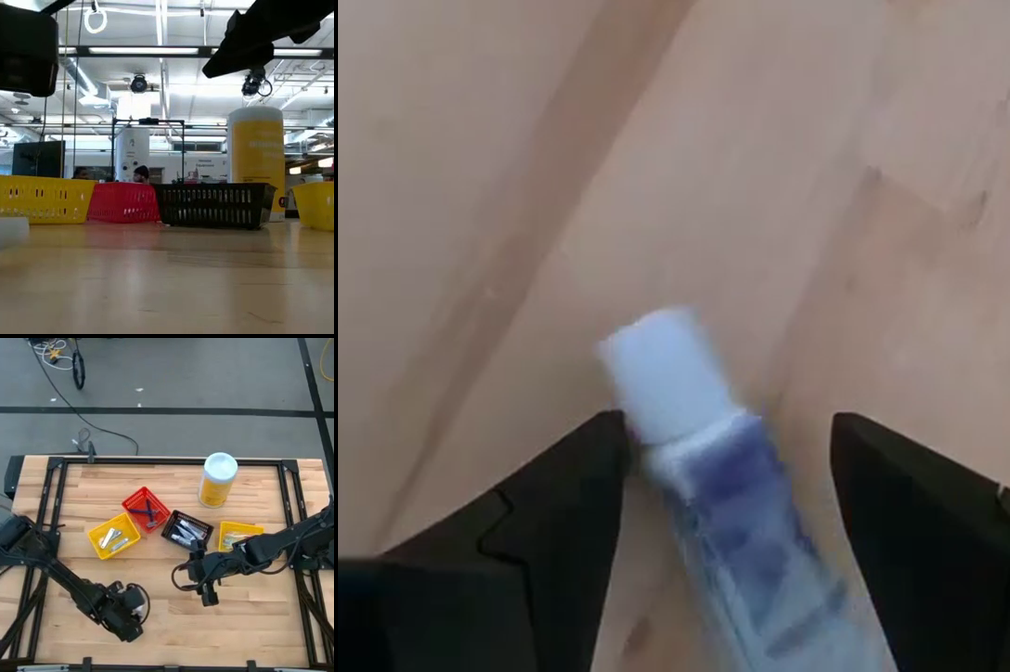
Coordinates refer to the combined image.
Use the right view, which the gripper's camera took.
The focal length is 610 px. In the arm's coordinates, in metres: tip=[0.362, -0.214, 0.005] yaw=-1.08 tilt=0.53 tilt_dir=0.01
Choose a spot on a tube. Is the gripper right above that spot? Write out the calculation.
Tube: at (719, 503)
Where the gripper would land: (732, 444)
Gap right in the picture ~ -0.005 m
Gap up in the picture ~ -0.010 m
Picture right, in the arm's axes = (cos(yaw), sin(yaw)) = (cos(-1.08), sin(-1.08)) = (0.471, -0.882)
Picture up, in the arm's axes = (-sin(yaw), cos(yaw)) = (0.882, 0.471)
Move = gap right * picture right + gap up * picture up = -0.005 * (0.471, -0.882) + (-0.010) * (0.882, 0.471) = (-0.011, 0.000) m
Goal = tip + move = (0.362, -0.214) + (-0.011, 0.000) = (0.351, -0.214) m
Distance to move = sqrt((-0.011)**2 + 0.000**2) = 0.011 m
Lined up (within 0.02 m)? 0.011 < 0.02, so yes
